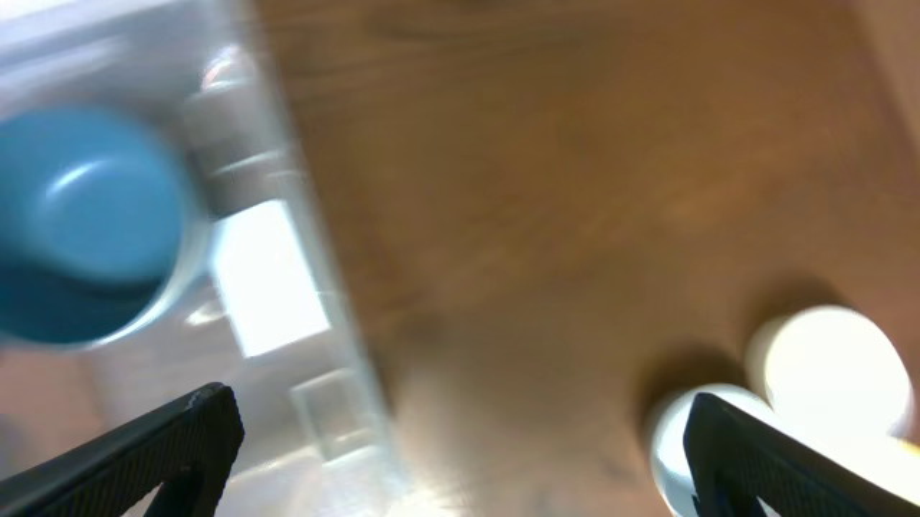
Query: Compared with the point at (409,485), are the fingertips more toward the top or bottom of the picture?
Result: top
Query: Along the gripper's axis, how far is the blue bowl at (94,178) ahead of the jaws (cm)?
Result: 28.7 cm
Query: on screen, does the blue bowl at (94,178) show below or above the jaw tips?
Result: above
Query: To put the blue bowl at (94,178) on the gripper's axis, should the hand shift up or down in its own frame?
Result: down
